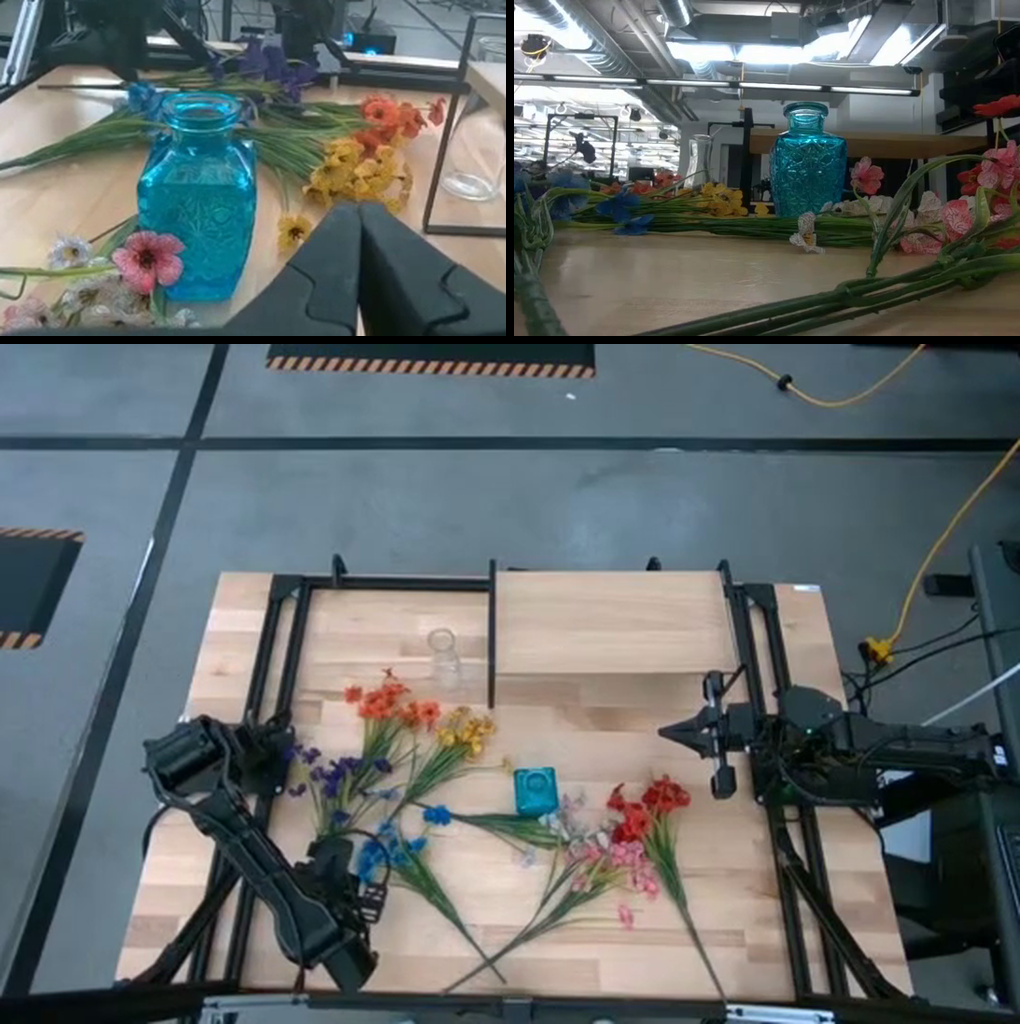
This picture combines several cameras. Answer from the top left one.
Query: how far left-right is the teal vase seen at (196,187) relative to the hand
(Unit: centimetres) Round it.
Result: left 7
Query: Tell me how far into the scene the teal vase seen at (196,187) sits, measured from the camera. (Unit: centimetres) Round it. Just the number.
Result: 28
